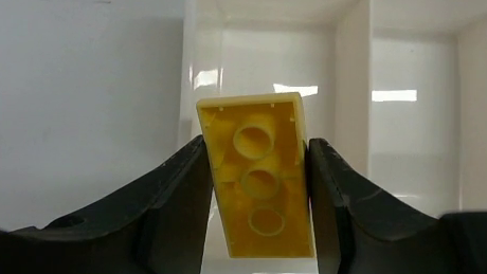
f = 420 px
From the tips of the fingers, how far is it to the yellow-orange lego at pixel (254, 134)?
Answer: Approx. 1.8 centimetres.
